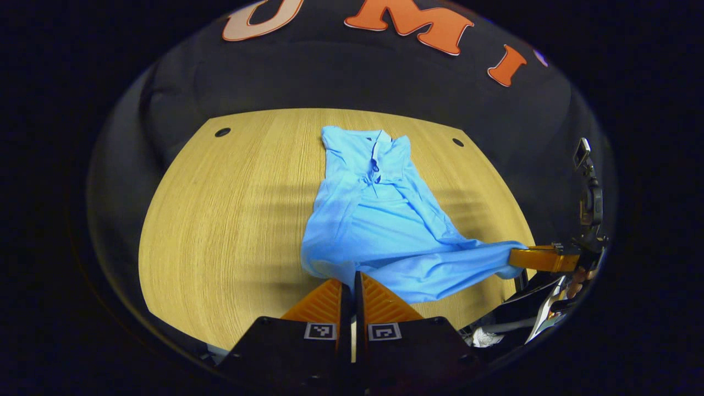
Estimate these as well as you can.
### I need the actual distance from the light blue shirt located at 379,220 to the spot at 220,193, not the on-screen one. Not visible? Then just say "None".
It comes to 32.8 cm.

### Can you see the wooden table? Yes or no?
Yes

